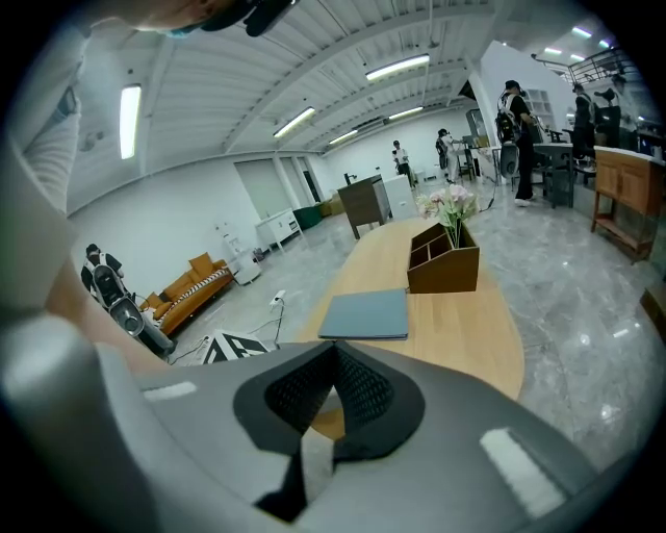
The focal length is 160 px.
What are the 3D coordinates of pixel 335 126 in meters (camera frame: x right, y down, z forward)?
(0.022, -4.268, 3.918)

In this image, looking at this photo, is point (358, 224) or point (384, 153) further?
point (384, 153)

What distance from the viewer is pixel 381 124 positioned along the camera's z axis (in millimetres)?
3797

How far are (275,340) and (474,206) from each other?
1290 millimetres

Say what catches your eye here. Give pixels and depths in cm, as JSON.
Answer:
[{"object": "brown wooden box", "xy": [442, 264], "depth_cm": 30.2}]

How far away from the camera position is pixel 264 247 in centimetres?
371.3

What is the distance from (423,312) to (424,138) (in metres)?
5.65

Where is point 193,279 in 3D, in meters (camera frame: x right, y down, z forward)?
(-2.484, 0.253, 2.201)

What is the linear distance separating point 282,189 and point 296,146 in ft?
5.57

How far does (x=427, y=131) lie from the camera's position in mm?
3431

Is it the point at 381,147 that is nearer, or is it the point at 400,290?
the point at 400,290

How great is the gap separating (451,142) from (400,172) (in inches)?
57.89

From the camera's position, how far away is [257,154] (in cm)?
352.5

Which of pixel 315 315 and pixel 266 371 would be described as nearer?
pixel 266 371

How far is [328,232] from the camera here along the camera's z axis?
3.20 meters

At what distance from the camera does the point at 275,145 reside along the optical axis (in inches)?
146.14

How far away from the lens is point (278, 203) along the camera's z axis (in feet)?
13.48

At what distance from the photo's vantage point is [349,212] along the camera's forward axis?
78.59 inches
